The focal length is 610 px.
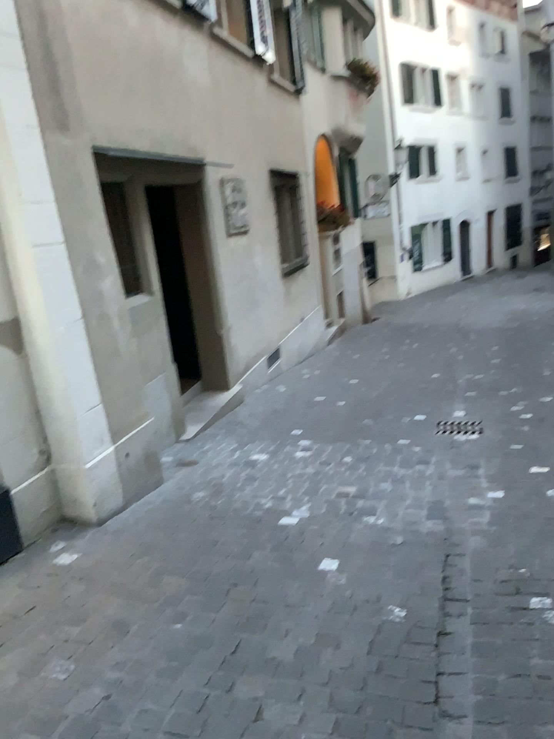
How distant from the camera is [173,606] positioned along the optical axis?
2443 mm

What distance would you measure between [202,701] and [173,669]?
204 mm

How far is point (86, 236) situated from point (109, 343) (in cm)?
60

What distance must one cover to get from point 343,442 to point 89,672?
2.99 metres

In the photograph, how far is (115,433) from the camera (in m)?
3.47

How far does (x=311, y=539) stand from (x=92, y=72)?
3427 mm

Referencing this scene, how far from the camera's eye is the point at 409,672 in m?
2.00

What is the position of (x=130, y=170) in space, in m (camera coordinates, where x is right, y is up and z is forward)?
(-1.12, 1.47, 4.70)

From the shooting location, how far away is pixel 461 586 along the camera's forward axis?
2.50 metres

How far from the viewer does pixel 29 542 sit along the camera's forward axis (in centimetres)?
306

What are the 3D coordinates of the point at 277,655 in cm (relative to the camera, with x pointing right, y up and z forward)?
(0, -101, 211)

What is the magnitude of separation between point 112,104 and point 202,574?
11.2 ft

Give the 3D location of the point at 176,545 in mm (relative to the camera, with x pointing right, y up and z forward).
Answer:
(-487, -899, 2990)

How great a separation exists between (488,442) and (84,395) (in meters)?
2.89

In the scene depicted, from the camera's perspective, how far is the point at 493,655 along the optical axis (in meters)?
2.06

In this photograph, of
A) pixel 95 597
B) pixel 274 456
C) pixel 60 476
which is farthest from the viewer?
pixel 274 456

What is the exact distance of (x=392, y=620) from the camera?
2.29m

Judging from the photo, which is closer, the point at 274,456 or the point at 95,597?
the point at 95,597

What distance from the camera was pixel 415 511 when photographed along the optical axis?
3.29 metres

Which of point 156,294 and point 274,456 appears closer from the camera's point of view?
point 274,456

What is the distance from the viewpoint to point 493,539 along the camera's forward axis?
9.47 ft

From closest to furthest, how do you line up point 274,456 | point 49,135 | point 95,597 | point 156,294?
point 95,597 < point 49,135 < point 274,456 < point 156,294
